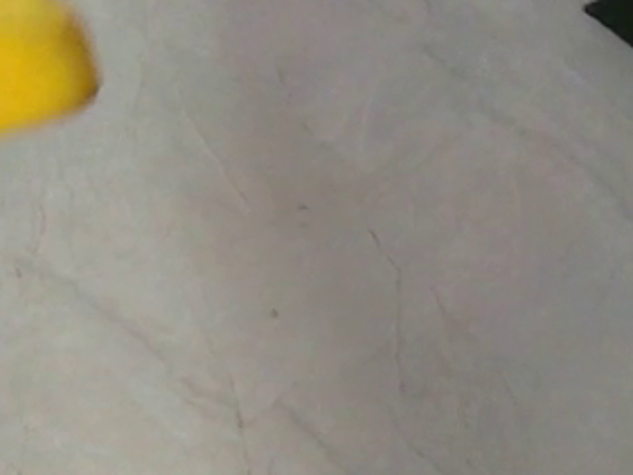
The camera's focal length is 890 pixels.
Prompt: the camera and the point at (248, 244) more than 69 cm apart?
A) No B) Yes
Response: A

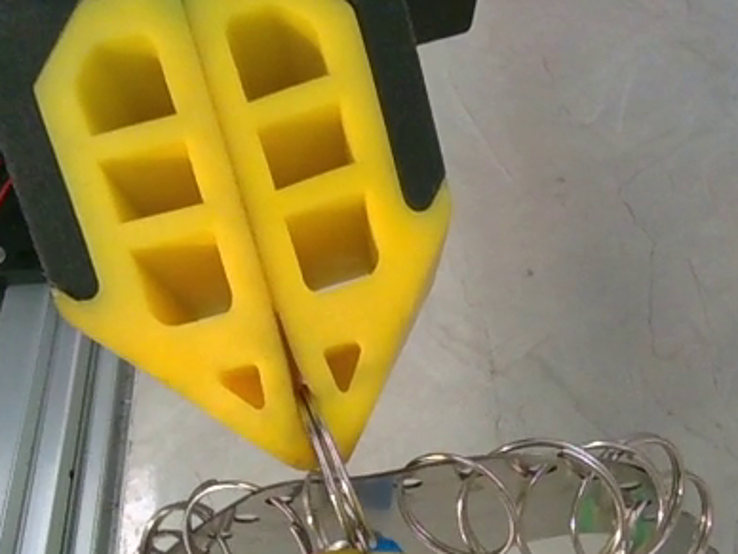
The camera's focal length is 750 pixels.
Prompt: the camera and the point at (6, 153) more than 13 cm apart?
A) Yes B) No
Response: B

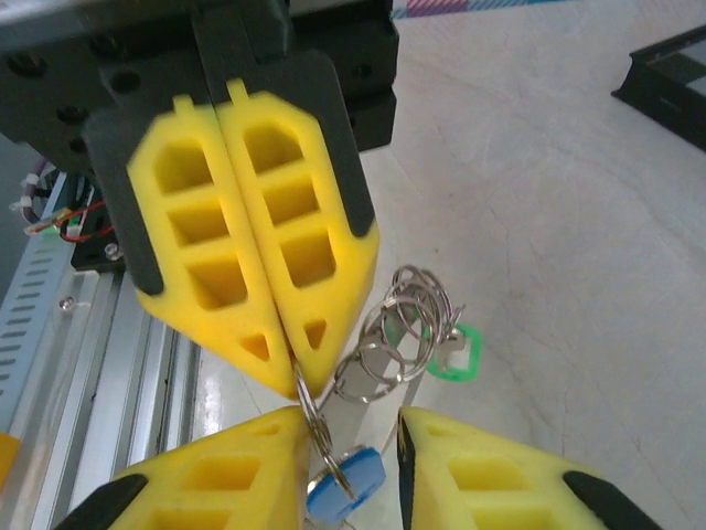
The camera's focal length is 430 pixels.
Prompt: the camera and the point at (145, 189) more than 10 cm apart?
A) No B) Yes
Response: A

